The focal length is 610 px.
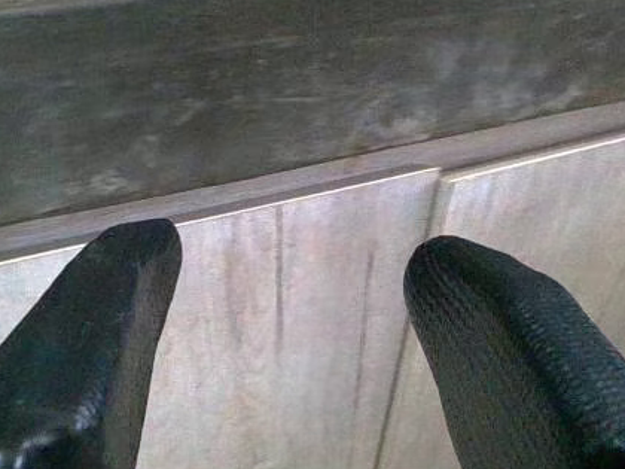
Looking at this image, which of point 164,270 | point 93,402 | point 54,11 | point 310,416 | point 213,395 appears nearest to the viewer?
point 93,402

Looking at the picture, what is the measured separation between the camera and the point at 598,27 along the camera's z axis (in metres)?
0.252

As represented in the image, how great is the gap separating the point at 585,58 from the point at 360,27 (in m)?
0.109

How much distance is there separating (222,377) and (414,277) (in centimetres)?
21.4

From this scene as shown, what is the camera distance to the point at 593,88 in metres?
0.275

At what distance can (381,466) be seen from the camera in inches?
16.70

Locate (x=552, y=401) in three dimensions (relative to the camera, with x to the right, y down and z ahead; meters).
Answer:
(0.024, 0.017, 0.066)

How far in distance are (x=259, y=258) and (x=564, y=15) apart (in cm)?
15.5

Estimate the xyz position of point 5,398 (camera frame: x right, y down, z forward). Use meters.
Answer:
(-0.030, 0.016, 0.059)

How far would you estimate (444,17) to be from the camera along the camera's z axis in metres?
0.220

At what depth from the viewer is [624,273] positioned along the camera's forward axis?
1.269 ft

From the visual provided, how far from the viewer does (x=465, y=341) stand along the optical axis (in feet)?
0.282

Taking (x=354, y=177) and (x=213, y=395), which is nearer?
(x=354, y=177)

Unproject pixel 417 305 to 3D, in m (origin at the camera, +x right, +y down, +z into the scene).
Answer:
(0.017, 0.012, 0.105)

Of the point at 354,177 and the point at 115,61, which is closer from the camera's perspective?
the point at 115,61

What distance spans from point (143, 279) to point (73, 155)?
0.446 feet

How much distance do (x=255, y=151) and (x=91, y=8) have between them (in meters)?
0.079

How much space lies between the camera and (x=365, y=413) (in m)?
0.372

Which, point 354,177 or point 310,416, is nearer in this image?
point 354,177

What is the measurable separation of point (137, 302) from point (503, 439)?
0.152 ft

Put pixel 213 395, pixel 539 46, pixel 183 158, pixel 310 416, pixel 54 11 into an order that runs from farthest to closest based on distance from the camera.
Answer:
pixel 310 416 → pixel 213 395 → pixel 539 46 → pixel 183 158 → pixel 54 11

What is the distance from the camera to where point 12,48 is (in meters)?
0.169

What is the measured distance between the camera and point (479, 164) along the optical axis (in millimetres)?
277
